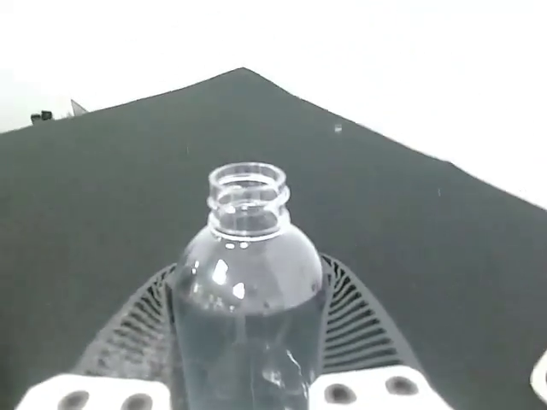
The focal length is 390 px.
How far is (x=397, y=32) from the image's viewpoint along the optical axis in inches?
15.17

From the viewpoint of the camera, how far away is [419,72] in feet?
1.283

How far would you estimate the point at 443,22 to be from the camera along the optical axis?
0.358 metres

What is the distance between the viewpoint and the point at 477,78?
36.0 centimetres

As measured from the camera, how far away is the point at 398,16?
377 millimetres

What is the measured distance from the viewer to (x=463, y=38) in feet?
1.159

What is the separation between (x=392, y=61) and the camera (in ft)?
1.321

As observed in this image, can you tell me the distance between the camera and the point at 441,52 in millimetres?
370

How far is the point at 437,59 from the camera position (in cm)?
37.4
